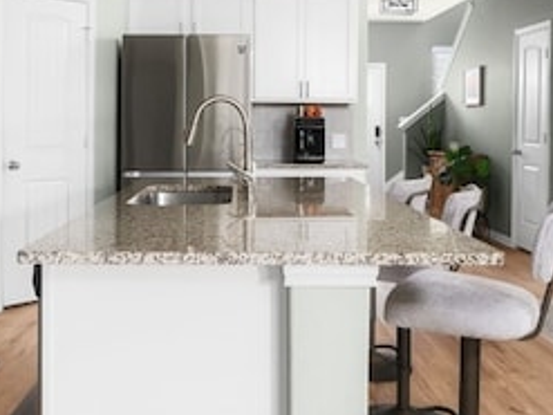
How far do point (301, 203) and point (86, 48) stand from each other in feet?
9.01

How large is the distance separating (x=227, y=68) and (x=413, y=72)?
20.2 ft

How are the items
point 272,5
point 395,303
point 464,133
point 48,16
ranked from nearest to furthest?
point 395,303
point 48,16
point 272,5
point 464,133

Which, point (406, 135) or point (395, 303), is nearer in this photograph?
point (395, 303)

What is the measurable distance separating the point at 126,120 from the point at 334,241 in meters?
3.42

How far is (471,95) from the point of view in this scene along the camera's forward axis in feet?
27.1

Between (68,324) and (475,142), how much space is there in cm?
712

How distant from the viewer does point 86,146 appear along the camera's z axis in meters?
4.82

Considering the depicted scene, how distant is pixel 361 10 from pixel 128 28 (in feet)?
5.69

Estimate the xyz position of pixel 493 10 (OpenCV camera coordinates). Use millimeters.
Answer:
(2187, -2006, 7487)

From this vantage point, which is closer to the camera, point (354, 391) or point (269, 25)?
point (354, 391)

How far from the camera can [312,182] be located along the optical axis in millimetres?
3374

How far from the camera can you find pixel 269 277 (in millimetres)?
1720

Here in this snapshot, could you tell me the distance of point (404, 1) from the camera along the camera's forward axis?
27.0 ft

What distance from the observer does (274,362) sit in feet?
5.70

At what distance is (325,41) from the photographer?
5417 millimetres

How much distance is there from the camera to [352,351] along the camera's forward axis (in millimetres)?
1665

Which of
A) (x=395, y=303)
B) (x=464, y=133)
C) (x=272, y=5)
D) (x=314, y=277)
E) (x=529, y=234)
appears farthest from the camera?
(x=464, y=133)

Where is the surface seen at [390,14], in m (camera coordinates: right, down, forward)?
(1.41, -2.41, 9.15)

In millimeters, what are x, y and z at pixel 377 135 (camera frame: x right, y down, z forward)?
(1396, -1021, 10392)

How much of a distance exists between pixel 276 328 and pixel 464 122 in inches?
287

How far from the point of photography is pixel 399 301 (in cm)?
221

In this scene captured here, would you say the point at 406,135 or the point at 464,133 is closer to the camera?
the point at 464,133
